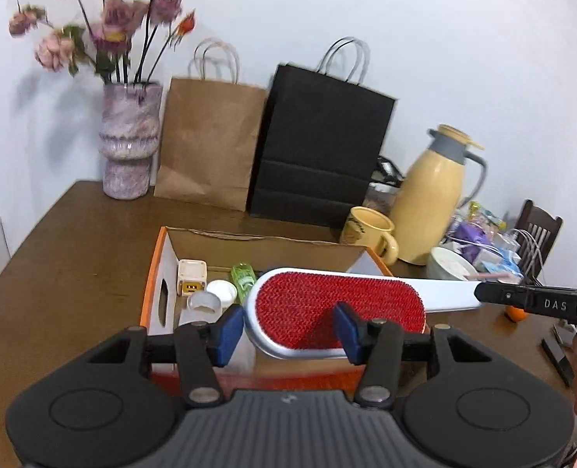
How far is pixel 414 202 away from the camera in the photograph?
0.577 metres

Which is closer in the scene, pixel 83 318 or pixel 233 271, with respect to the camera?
pixel 83 318

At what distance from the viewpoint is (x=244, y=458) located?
0.129 feet

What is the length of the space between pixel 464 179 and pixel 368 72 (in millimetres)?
492

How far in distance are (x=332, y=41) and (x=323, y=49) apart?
0.031 m

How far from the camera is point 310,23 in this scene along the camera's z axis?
0.522 m

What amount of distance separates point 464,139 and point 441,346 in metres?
0.582

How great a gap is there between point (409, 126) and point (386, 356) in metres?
0.765

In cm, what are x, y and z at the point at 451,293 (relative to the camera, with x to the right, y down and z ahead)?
(13.8, 5.0, 21.6)

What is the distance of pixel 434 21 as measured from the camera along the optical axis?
543mm

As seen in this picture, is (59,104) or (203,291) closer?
(203,291)

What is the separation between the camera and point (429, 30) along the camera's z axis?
55.6 cm

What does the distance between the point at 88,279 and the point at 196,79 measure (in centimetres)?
43.1

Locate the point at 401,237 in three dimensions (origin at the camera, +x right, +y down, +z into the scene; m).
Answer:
(0.250, 0.007, 0.608)

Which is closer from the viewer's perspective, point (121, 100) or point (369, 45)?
point (121, 100)

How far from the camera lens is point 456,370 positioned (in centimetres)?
6.2

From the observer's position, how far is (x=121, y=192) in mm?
534

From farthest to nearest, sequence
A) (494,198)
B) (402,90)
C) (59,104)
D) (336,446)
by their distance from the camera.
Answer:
(494,198) > (402,90) > (59,104) > (336,446)

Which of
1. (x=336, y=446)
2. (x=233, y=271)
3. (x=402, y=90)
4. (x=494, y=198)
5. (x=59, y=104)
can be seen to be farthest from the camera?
(x=494, y=198)

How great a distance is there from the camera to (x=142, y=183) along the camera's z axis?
0.559 meters

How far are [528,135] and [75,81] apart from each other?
1.436 meters

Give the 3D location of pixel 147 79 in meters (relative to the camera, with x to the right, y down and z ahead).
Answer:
(-0.306, -0.335, 0.512)

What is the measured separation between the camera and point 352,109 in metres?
0.547
